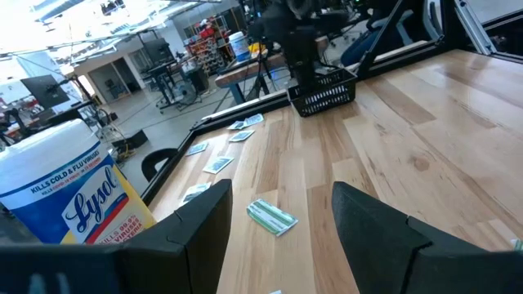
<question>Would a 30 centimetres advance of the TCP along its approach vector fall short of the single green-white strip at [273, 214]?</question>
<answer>No</answer>
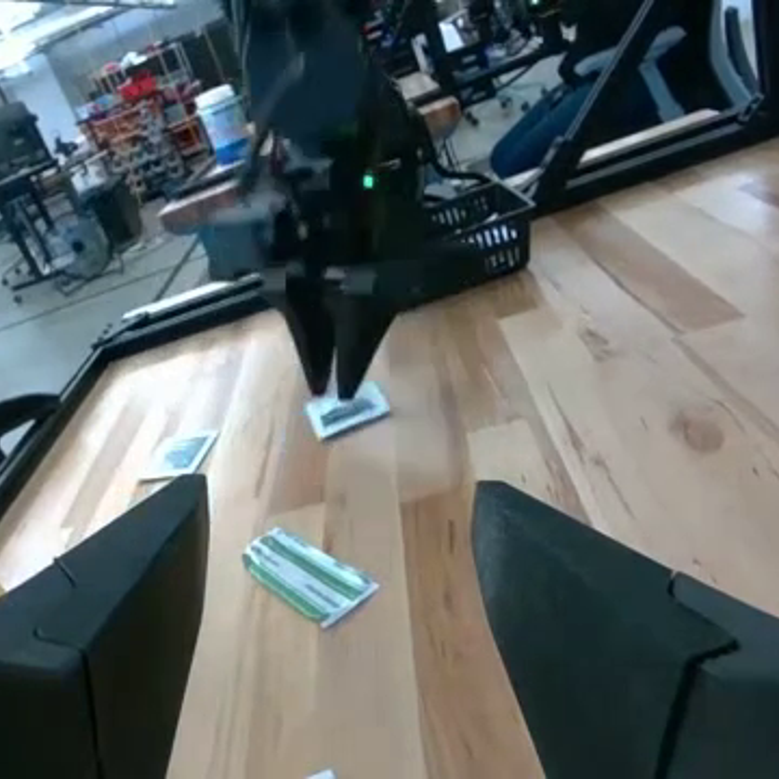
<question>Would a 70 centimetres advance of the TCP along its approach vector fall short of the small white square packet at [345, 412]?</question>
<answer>No</answer>
